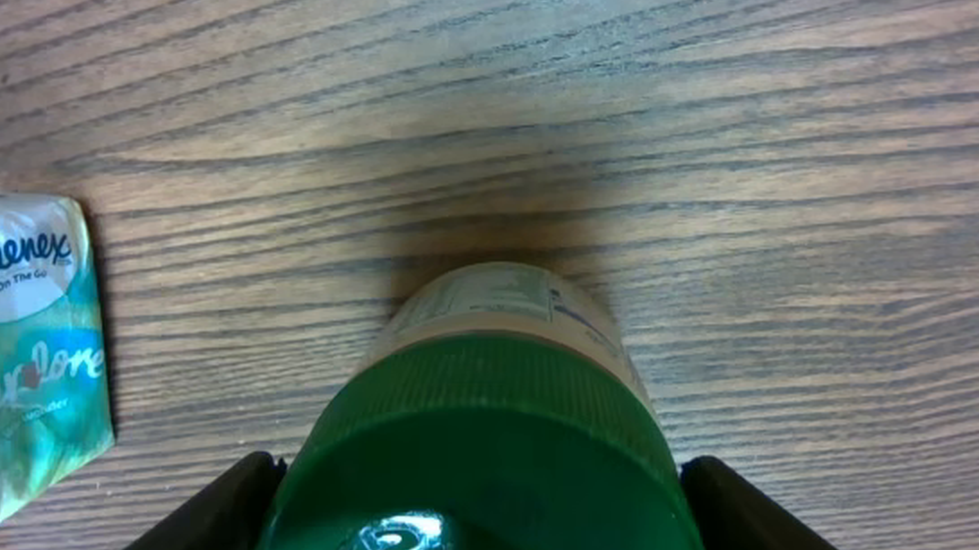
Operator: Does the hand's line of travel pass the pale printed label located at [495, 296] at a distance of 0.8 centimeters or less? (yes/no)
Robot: No.
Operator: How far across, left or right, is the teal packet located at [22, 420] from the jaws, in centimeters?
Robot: left: 11.4
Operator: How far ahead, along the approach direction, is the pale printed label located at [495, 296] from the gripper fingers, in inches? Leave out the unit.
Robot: 1.2
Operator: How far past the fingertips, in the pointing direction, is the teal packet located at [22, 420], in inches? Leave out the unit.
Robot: 1.5
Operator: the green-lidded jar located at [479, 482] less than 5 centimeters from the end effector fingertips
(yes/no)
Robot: Yes.
